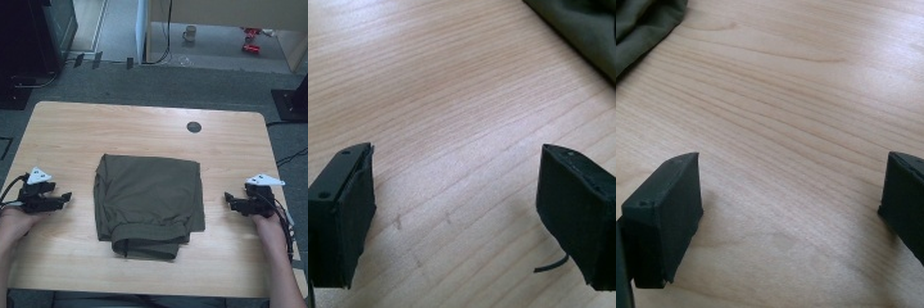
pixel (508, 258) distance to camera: 107 millimetres.
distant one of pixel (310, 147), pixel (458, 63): Pixel (458, 63).
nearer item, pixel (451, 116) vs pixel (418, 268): Pixel (418, 268).
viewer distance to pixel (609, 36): 141 millimetres.
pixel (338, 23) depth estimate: 142 millimetres.
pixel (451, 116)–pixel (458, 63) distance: 29 millimetres.
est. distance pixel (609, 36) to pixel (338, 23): 123 millimetres.
